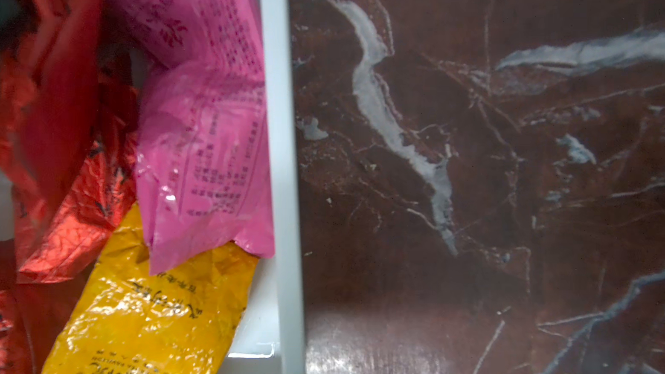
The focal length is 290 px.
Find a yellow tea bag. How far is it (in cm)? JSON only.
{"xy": [136, 357], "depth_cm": 10.8}
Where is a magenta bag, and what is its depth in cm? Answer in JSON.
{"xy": [202, 165], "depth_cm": 8.8}
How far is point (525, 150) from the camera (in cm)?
11.8
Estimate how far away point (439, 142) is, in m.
0.123
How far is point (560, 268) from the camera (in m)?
0.121
